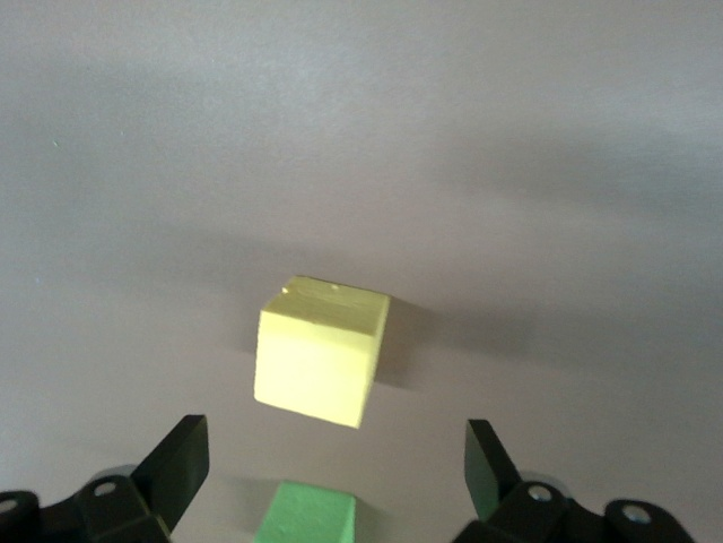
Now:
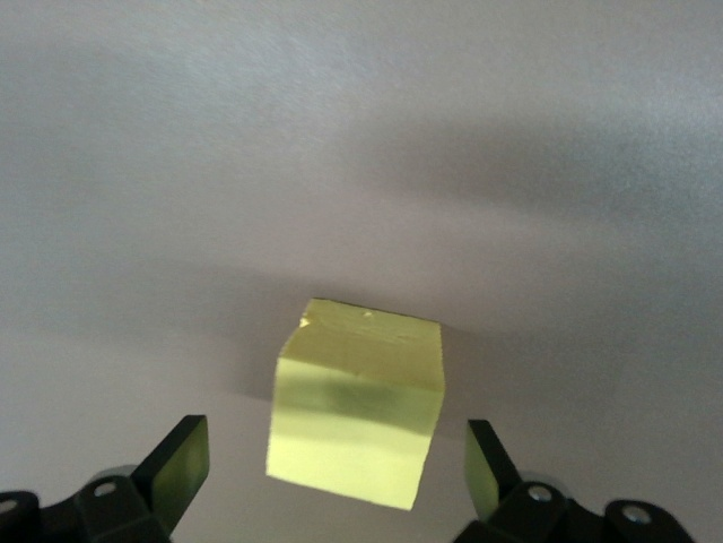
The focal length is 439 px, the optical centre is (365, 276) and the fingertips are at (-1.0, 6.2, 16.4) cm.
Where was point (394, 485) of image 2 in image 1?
[345, 408]
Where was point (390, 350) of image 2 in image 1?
[344, 310]
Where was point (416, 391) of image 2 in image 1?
[358, 336]
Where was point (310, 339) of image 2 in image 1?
[286, 301]
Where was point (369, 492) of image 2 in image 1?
[327, 413]
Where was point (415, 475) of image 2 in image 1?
[358, 400]
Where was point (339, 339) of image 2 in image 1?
[308, 302]
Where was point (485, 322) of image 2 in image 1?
[424, 296]
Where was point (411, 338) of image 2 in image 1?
[363, 304]
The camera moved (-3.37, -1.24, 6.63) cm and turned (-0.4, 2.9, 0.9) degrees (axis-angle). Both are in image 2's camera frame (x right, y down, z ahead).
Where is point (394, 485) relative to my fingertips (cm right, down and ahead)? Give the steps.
Same point in image 1: (345, 408)
Lens distortion: small
Corrected for the turn = (345, 408) rotated by (0.4, -2.9, -0.9) degrees = (325, 406)
Shift in y = 406 - 485 = -79 px
Pixels from centre = 406 - 276 = 130 px
Depth = (focal length × move down - pixels from centre × move ahead) / shift = (439 × (-1.24) - 130 × 6.63) / (-79) = (-544.36 - 861.9) / (-79) = -1406.26 / (-79) = 17.8 cm
Right of the camera = (x - centre x) × depth / focal length = (394 - 365) × 17.8 / 439 = 1.2 cm
Down from the camera = (y - centre y) × depth / focal length = (485 - 276) × 17.8 / 439 = 8.5 cm
Offset = (right, down, depth) - fingertips = (1.2, 8.5, 17.8) - (-1.0, 6.2, 16.4) = (2.2, 2.3, 1.4) cm
Would closing now pinch that exact spot? no
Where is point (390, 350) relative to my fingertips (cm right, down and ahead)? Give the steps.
Same point in image 1: (344, 310)
Lens distortion: small
Corrected for the turn = (344, 310) rotated by (0.4, -2.9, -0.9) degrees = (322, 308)
Shift in x = 322 - 390 = -68 px
Pixels from centre = 322 - 365 = -43 px
Depth = (focal length × move right - pixels from centre × move ahead) / shift = (439 × (-3.37) - (-43) × 6.63) / (-68) = (-1479.43 - (-285.09)) / (-68) = -1194.34 / (-68) = 17.6 cm
Right of the camera = (x - centre x) × depth / focal length = (390 - 365) × 17.6 / 439 = 1.0 cm
Down from the camera = (y - centre y) × depth / focal length = (350 - 276) × 17.6 / 439 = 3.0 cm
Offset = (right, down, depth) - fingertips = (1.0, 3.0, 17.6) - (-1.0, 6.2, 16.4) = (2.0, -3.2, 1.2) cm
Would closing now pinch that exact spot? no
